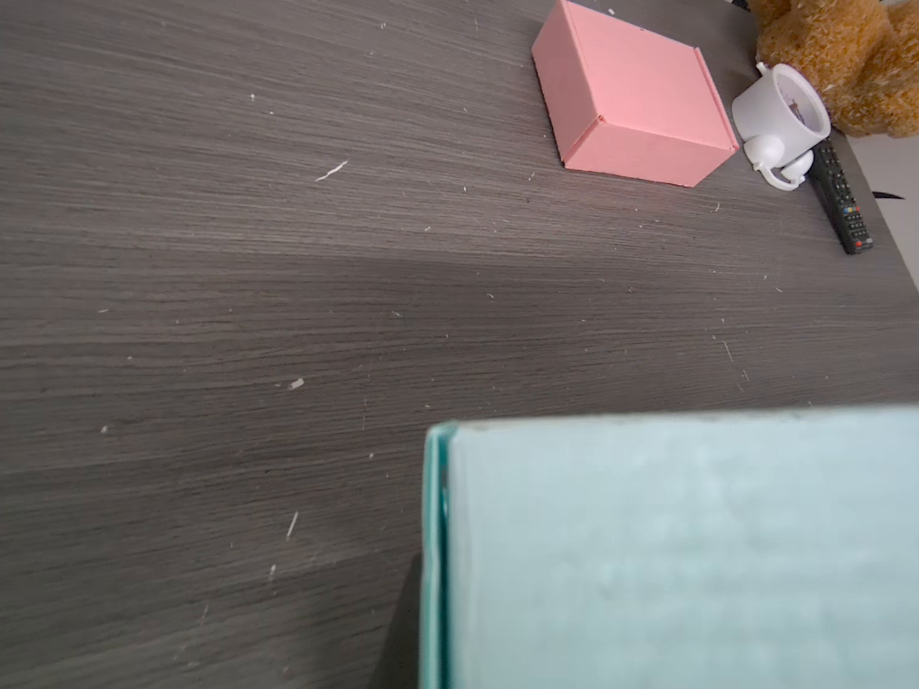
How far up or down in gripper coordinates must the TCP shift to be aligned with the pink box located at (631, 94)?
109 millimetres up
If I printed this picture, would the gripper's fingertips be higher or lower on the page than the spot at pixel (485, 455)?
Lower
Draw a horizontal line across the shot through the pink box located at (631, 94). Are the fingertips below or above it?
Below
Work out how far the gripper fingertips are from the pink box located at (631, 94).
Around 329 millimetres
